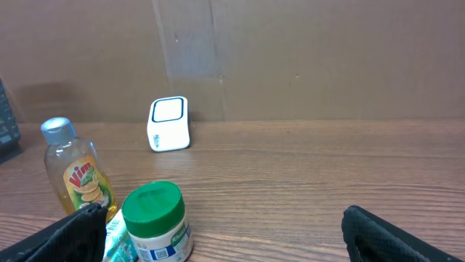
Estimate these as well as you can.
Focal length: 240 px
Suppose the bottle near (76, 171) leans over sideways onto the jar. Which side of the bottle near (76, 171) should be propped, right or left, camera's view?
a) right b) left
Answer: a
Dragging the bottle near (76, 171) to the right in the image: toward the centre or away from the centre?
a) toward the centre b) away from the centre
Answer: a
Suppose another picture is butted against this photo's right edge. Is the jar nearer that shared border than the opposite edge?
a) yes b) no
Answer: b
